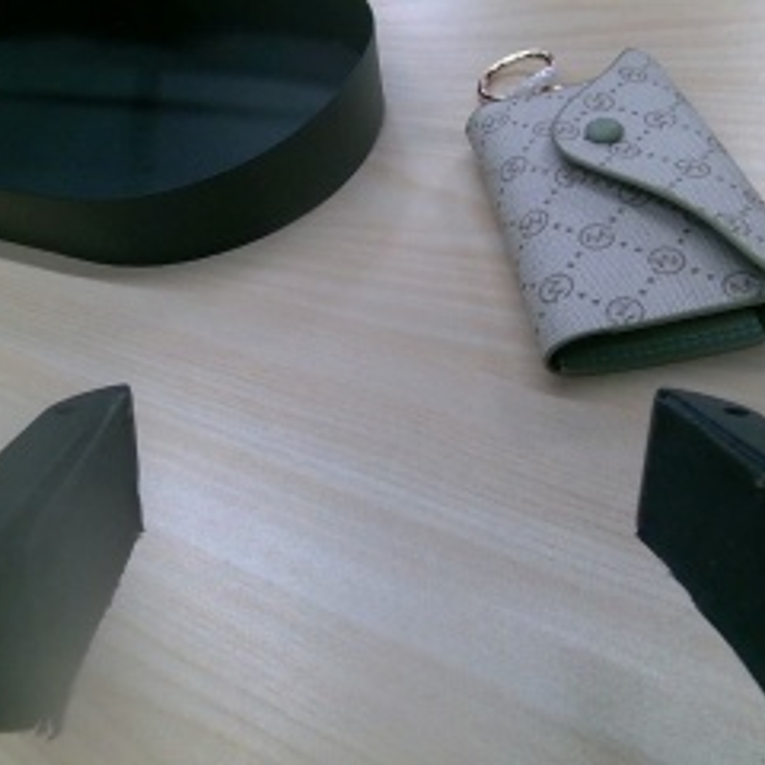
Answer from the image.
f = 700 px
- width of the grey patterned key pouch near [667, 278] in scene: 61 millimetres
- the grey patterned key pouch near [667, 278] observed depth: 168 millimetres
